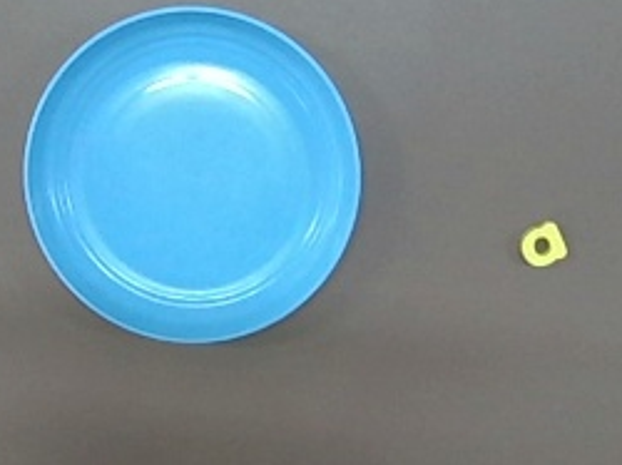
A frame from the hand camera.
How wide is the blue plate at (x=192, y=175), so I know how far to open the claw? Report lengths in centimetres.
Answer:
19.9
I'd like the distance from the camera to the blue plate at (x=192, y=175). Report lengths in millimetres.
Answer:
585
